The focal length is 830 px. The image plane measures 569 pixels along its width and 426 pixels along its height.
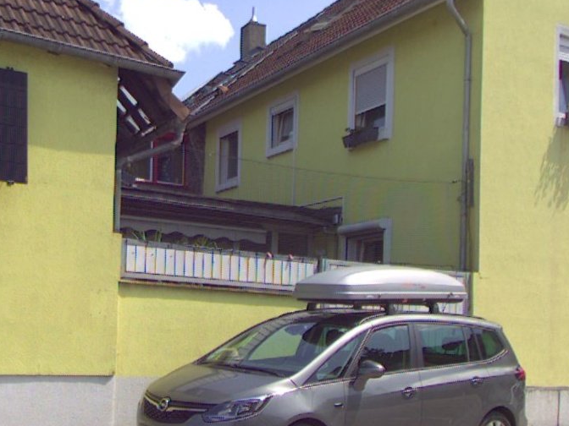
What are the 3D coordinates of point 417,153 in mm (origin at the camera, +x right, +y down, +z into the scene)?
(1956, -842, 13835)

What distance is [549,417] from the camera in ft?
44.0

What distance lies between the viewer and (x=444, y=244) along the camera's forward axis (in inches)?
518

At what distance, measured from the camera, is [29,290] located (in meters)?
8.34

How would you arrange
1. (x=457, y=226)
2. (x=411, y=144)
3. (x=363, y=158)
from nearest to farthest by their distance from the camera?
(x=457, y=226), (x=411, y=144), (x=363, y=158)

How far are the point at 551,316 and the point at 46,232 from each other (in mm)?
8288

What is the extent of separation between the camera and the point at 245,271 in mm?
10279

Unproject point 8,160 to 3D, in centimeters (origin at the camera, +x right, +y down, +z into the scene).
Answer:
(-273, -53, 808)

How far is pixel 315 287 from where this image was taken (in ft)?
27.8

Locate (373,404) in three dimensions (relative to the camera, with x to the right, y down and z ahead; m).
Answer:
(0.83, 1.75, 8.17)

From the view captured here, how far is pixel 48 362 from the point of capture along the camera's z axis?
8415mm

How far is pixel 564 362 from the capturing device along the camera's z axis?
13745 mm

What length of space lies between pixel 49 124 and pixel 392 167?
22.9 ft

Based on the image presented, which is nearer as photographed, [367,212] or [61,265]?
[61,265]

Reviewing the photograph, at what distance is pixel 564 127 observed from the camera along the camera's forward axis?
14115 mm

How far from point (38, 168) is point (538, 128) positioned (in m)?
8.11

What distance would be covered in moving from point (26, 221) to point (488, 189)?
23.4 ft

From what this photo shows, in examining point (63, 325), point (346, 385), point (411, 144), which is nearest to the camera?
point (346, 385)

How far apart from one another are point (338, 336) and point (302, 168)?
28.0ft

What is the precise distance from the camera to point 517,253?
13232 mm

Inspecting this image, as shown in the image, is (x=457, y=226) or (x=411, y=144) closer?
(x=457, y=226)

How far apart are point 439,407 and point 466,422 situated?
50 cm

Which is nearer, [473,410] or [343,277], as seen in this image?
[343,277]
